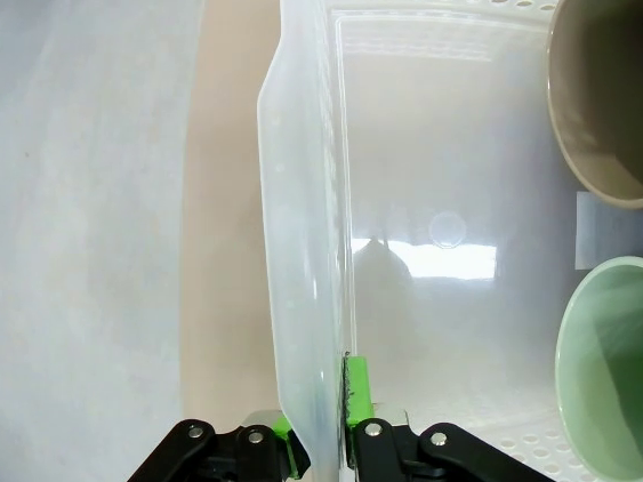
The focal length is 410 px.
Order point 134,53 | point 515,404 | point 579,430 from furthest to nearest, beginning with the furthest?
point 134,53, point 515,404, point 579,430

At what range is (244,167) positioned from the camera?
21.6cm

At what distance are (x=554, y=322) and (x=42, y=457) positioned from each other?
1.796m

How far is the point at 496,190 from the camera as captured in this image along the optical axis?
0.196 m

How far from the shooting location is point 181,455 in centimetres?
8.9

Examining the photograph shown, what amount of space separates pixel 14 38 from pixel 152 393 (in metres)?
1.336

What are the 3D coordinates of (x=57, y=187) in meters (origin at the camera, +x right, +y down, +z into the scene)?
(-0.788, -0.167, 1.061)

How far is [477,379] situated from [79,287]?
46.28 inches

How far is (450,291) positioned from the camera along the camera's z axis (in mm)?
202

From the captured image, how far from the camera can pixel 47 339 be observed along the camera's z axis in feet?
3.692

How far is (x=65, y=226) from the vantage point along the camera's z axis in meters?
1.064

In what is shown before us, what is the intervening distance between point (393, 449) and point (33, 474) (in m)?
1.955

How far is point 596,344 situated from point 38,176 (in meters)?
1.397

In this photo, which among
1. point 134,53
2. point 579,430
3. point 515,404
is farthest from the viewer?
point 134,53

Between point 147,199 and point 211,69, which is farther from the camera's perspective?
point 147,199

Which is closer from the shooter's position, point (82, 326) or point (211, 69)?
point (211, 69)

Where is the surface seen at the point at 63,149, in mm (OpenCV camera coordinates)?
(-766, -281, 1047)

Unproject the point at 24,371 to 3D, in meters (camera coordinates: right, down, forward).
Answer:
(-1.077, 0.459, 1.171)

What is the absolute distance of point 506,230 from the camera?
19.6 centimetres

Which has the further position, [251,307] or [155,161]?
[155,161]

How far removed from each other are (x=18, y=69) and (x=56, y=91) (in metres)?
0.273

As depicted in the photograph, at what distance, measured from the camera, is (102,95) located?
39.40 inches

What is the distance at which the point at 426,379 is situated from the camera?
0.679ft
